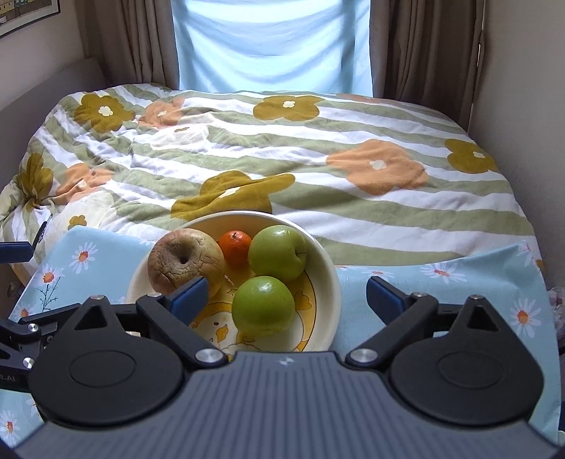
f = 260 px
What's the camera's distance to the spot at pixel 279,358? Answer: 0.06 m
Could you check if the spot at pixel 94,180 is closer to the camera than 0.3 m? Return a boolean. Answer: false
